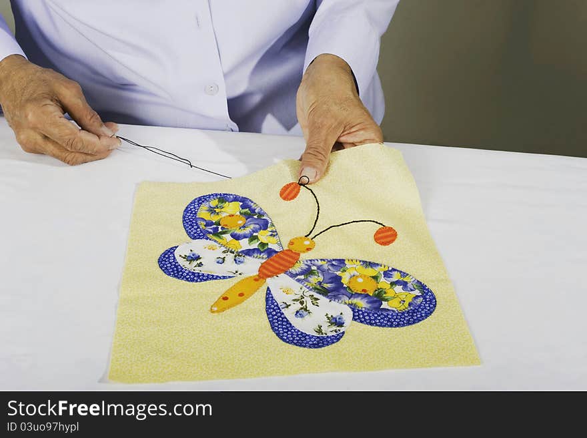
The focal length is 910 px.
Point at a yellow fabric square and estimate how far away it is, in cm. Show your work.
Position in the image: (245, 328)
Edges: (119, 310), (437, 254)
Apparent size = sqrt((437 - 119)^2 + (310 - 254)^2) = 323 px
Real size: about 34.6 cm
Distance = focal length * real size / apparent size = 910 * 34.6 / 323 = 97.5 cm
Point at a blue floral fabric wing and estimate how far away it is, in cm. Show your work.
Position in the image: (367, 290)
Edges: (290, 269), (433, 310)
Apparent size = sqrt((433 - 290)^2 + (310 - 269)^2) = 149 px
Real size: about 16.3 cm
Distance = focal length * real size / apparent size = 910 * 16.3 / 149 = 99.6 cm
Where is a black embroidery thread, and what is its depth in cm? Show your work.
Position in the image: (171, 155)
Edges: (116, 135), (229, 178)
Apparent size = sqrt((229 - 116)^2 + (178 - 135)^2) = 121 px
Real size: about 16.6 cm
Distance = focal length * real size / apparent size = 910 * 16.6 / 121 = 124.8 cm
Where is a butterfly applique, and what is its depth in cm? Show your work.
Position in the image: (291, 276)
Edges: (185, 228), (425, 318)
Apparent size = sqrt((425 - 185)^2 + (318 - 228)^2) = 256 px
Real size: about 28.5 cm
Distance = focal length * real size / apparent size = 910 * 28.5 / 256 = 101.3 cm
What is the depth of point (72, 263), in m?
1.017
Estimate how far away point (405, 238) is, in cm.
107.9
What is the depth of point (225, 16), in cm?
135.4
